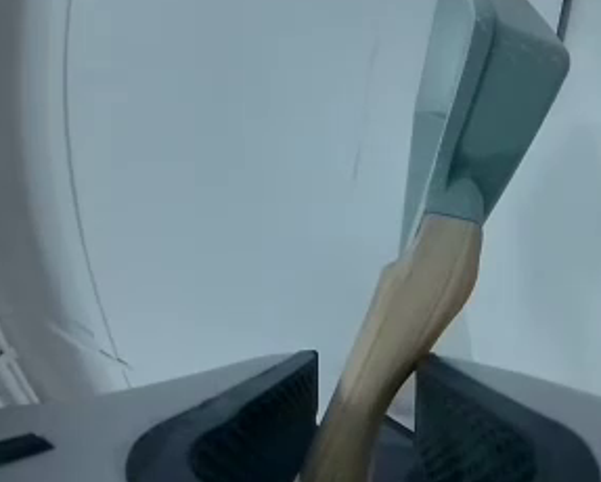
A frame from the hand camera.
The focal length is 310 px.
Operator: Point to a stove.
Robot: not in the image
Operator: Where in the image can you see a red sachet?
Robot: no red sachet in this image
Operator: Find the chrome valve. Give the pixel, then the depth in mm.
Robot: not found
